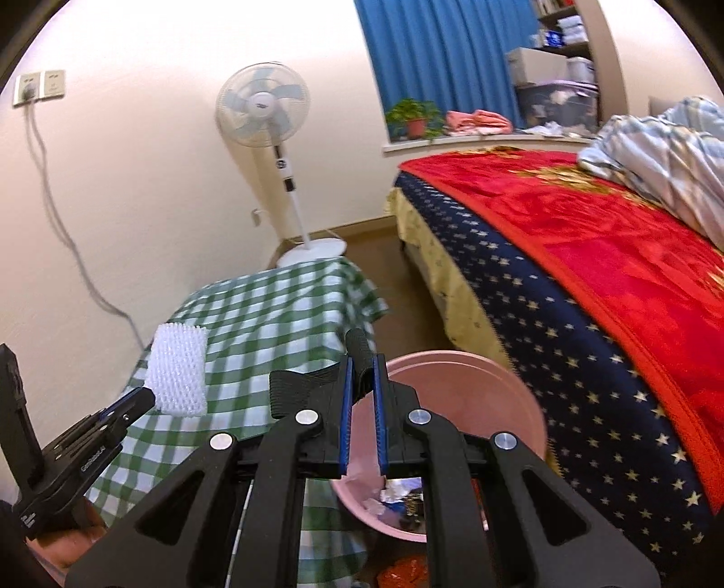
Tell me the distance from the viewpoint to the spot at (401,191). 0.956 m
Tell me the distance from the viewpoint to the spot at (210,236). 0.891 m
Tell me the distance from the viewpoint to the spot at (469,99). 1.698 m
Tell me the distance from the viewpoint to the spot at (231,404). 0.348 m
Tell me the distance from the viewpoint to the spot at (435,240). 0.590 m
